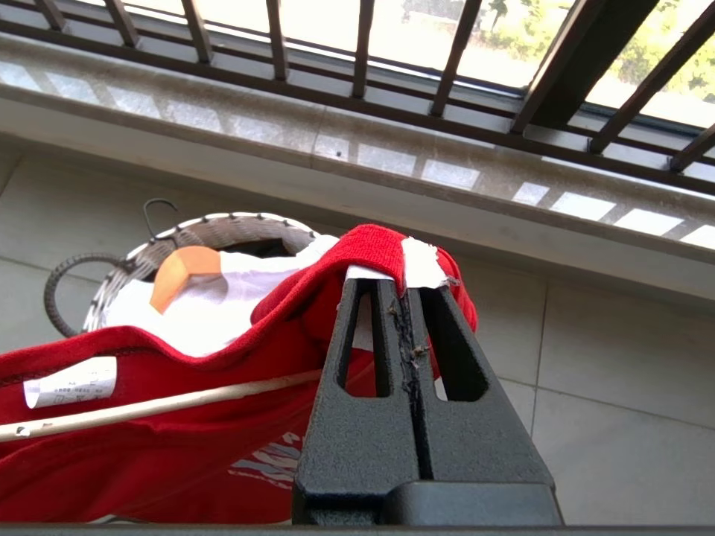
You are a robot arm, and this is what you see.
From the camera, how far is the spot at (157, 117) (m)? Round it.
Roughly 0.81 metres.
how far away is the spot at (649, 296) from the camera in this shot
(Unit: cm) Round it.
Roughly 102 centimetres.
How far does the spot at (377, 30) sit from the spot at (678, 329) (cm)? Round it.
Roughly 87 centimetres.
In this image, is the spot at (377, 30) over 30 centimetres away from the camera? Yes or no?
Yes.
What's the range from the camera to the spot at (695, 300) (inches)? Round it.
Roughly 39 inches.
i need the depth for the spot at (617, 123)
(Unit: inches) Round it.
Roughly 28 inches.
